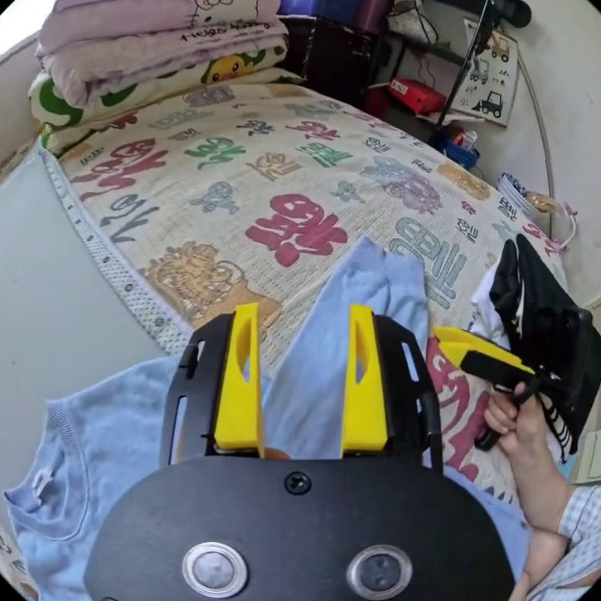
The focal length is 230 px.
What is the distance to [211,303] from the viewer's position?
25.6 centimetres

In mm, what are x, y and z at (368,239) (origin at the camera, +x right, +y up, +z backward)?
(106, 94, -347)

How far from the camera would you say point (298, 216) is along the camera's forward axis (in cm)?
34.6

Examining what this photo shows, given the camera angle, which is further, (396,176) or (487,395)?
(396,176)

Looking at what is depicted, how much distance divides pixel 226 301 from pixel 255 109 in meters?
0.632

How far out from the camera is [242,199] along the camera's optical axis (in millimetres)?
344

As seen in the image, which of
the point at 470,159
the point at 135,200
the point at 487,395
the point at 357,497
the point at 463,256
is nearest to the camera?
the point at 357,497

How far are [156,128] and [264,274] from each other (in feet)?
1.833

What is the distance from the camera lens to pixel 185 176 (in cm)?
35.4

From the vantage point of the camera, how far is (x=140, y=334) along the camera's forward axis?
0.709 ft

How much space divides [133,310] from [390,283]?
33.2cm

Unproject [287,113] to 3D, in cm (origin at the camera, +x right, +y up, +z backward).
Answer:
(-4.1, 54.7, -55.2)

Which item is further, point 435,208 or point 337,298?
point 435,208

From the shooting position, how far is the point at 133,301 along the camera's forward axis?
0.232m

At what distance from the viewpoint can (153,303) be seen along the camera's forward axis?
23.8 centimetres

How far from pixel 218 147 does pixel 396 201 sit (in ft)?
1.267

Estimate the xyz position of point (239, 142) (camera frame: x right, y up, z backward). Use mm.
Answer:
(-133, 345, -431)

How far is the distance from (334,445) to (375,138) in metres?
0.740

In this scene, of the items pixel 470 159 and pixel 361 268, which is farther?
pixel 470 159

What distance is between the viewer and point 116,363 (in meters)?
0.193

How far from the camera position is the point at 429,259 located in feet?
1.175

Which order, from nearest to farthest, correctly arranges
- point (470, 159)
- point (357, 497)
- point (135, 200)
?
1. point (357, 497)
2. point (135, 200)
3. point (470, 159)

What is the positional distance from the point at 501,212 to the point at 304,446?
81.8 centimetres
